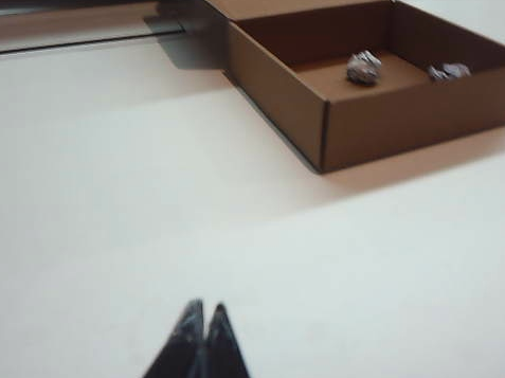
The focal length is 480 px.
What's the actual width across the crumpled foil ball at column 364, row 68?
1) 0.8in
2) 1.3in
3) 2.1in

2

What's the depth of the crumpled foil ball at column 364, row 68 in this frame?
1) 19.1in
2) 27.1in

1

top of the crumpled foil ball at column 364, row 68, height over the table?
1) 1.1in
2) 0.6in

1

